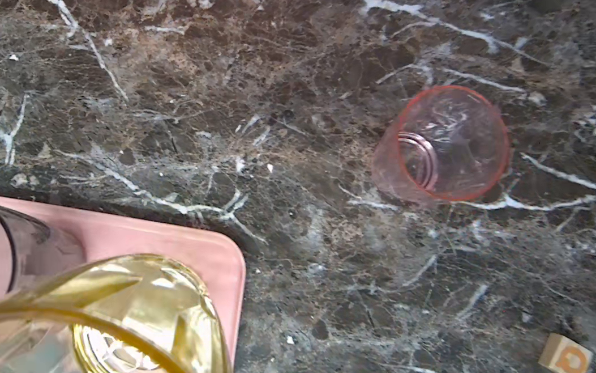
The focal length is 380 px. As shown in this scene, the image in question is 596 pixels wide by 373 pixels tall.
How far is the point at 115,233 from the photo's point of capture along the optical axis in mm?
348

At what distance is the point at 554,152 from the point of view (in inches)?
17.01

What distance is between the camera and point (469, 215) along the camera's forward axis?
0.41 meters

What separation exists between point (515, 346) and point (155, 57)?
0.44 meters

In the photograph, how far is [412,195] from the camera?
33.6 cm

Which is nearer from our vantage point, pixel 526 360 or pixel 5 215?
pixel 5 215

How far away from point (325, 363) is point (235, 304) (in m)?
0.10

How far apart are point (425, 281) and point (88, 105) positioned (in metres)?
0.38

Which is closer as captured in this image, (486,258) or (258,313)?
(258,313)

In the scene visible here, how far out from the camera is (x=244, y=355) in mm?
356

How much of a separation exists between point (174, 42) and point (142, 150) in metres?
0.11

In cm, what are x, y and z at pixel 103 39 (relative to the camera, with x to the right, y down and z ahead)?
(-20.6, -14.4, 37.8)

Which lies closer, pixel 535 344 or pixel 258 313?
pixel 258 313

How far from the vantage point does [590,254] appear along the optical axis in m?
0.42

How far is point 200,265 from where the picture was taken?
0.36 meters

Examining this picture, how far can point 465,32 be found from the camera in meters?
0.44

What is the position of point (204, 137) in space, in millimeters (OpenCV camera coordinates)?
(-97, -46, 380)
